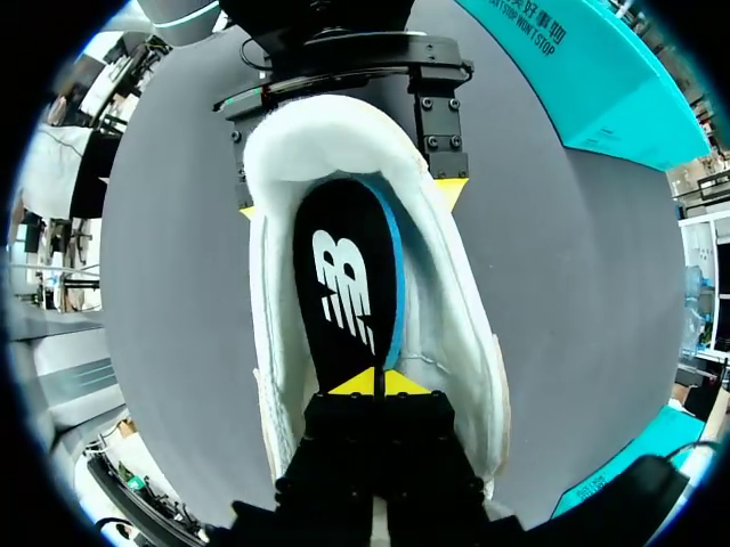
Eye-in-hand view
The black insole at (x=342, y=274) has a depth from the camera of 113mm.
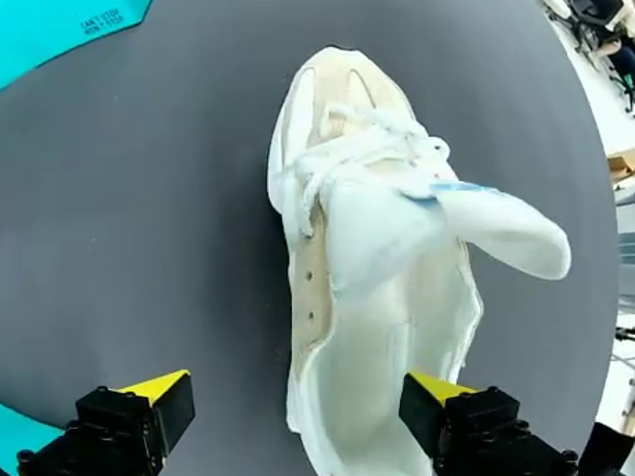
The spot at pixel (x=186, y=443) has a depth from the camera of 181mm.
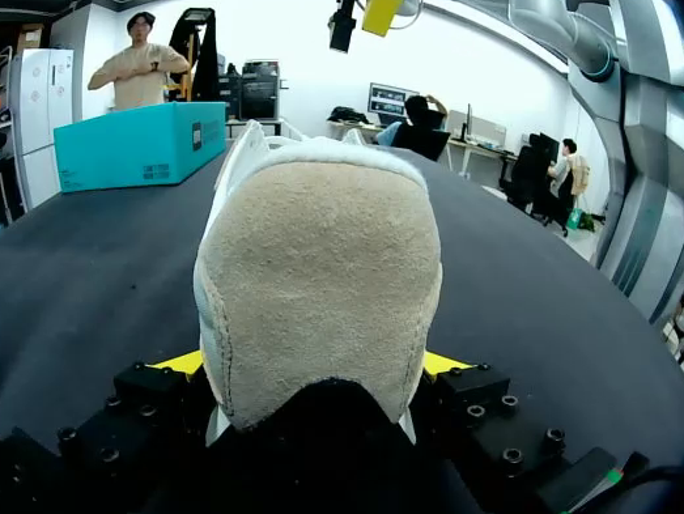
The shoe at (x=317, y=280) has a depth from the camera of 67mm.
